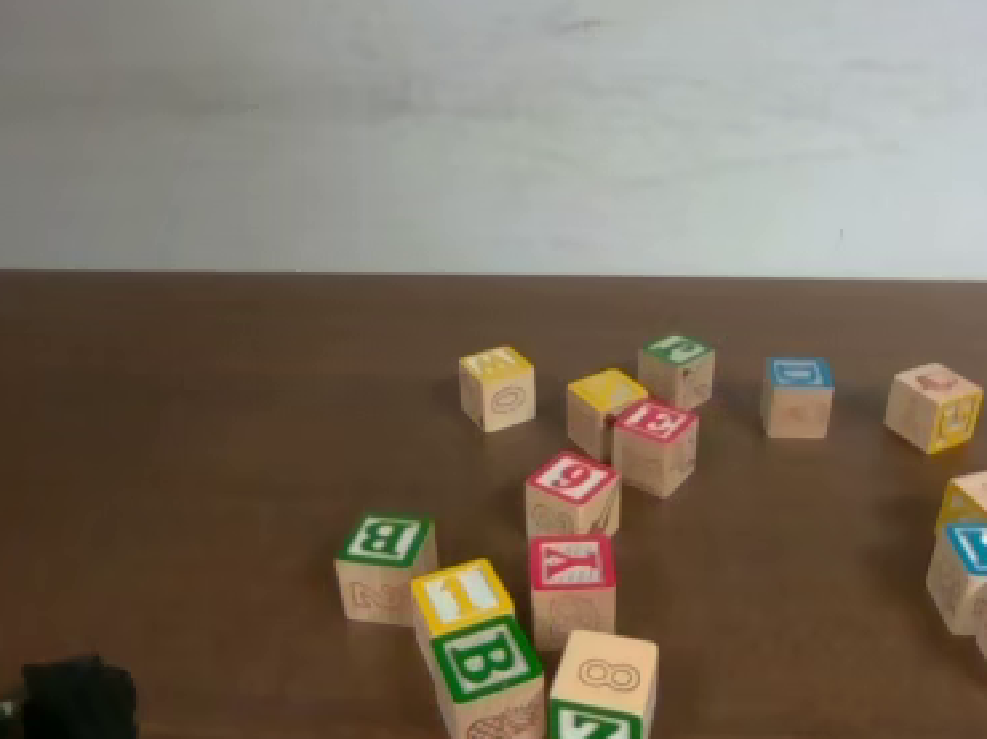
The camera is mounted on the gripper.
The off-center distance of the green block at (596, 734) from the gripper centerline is 0.5 inches to the right.
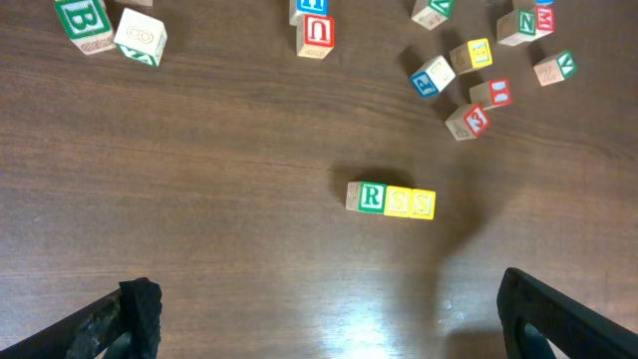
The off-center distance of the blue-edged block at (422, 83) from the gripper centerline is 4.6 inches to the right.
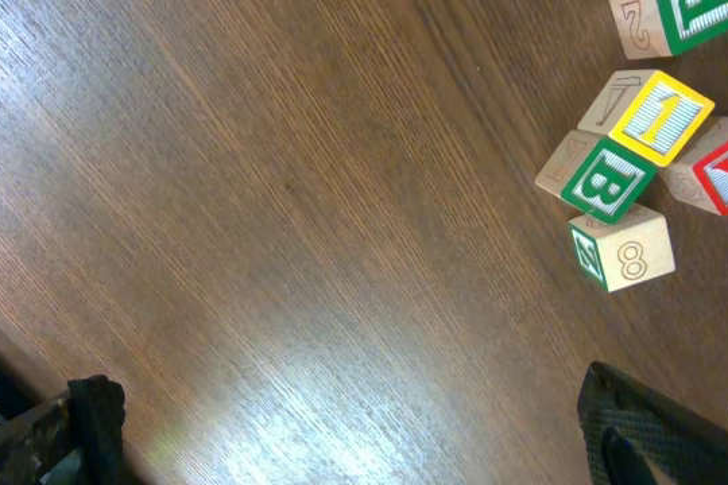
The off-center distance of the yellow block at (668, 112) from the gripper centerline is 5.3 inches to the right.
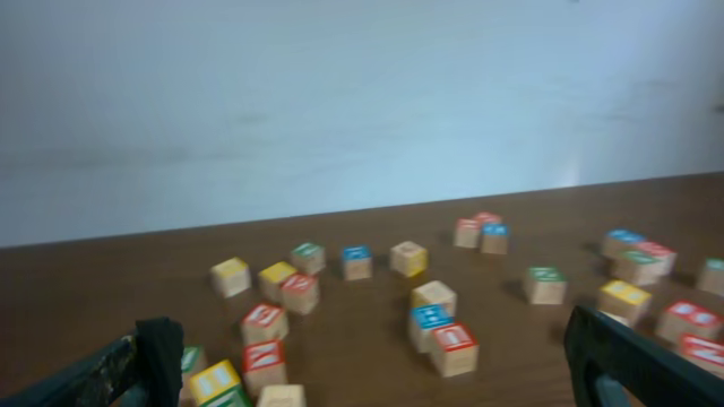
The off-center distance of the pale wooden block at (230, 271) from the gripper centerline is 6.1 inches to the left.
